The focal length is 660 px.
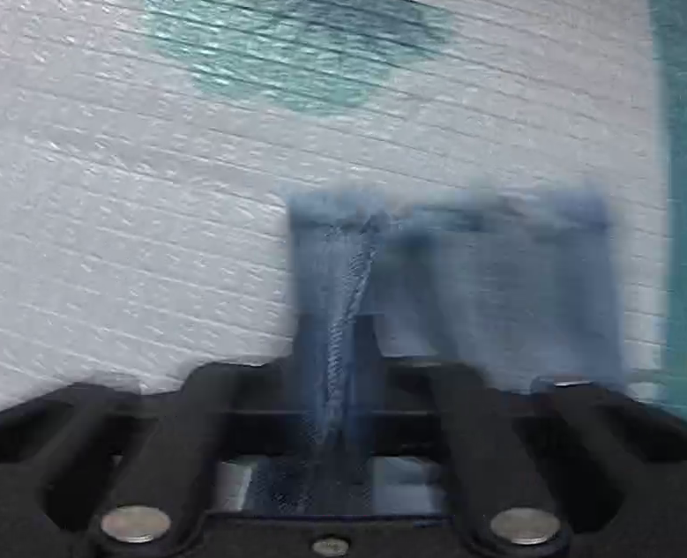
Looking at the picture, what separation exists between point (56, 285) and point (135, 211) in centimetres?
3.5

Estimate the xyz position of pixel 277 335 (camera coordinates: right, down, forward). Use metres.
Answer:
(-0.020, 0.017, 0.199)

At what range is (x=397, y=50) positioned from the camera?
0.23 metres

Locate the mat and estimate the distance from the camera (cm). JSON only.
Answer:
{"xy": [152, 186], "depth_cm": 20.6}

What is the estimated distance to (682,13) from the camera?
0.25m

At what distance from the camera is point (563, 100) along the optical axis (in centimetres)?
23.2

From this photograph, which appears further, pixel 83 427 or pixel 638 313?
pixel 638 313

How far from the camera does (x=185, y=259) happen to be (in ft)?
0.67

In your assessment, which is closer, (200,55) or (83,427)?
(83,427)

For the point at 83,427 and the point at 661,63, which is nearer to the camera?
the point at 83,427

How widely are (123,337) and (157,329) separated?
0.01m

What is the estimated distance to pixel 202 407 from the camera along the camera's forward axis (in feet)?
0.30

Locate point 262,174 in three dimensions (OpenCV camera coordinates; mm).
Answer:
(-26, -34, 212)

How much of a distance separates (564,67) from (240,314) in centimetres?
15.3

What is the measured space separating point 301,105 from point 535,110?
0.09 meters

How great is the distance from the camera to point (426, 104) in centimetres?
22.5

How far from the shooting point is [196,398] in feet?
0.31

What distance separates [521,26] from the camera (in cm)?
23.8
